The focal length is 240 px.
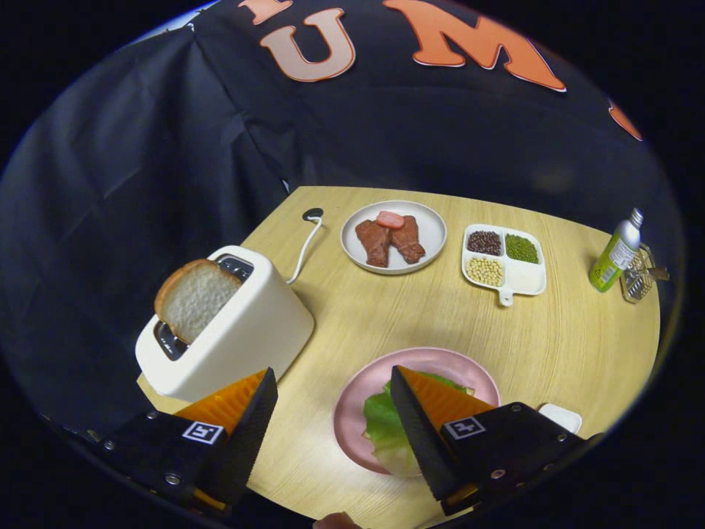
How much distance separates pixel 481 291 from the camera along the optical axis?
13.74 inches

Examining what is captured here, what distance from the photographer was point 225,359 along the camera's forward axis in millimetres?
201

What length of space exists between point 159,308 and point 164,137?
0.86 metres

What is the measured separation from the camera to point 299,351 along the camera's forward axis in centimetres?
32.2

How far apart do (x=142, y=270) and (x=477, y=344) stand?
97.9 centimetres

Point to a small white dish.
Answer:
(562, 416)

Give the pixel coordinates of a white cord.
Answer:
[304,249]

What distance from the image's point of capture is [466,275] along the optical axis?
358 mm

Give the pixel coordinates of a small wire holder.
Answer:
[640, 278]

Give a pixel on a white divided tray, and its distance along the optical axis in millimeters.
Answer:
[528, 279], 323 millimeters

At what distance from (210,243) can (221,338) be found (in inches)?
33.42

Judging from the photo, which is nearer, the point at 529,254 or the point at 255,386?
the point at 255,386

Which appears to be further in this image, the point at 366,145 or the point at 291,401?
the point at 366,145

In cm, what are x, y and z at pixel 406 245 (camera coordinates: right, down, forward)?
(9.9, -4.1, 43.2)

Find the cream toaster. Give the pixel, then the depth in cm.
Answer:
[245,330], 21.9 cm

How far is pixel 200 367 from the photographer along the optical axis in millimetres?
174

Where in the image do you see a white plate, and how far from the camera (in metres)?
[429,220], 0.477 metres

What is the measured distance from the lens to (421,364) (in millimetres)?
276

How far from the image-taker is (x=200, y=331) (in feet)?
0.64

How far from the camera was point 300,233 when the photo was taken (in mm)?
558

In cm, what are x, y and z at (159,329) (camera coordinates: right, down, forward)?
(-22.3, 8.5, 20.5)

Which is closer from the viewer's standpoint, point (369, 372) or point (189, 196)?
point (369, 372)

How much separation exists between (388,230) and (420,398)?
1.254ft
